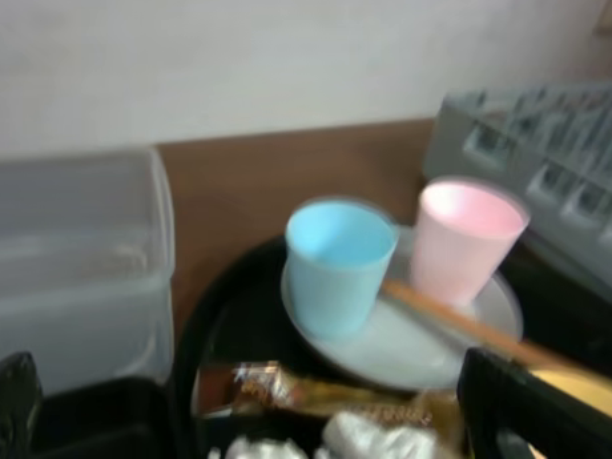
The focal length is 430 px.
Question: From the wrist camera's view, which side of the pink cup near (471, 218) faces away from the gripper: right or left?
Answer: right

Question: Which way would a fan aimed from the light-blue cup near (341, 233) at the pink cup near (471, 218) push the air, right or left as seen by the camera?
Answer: right

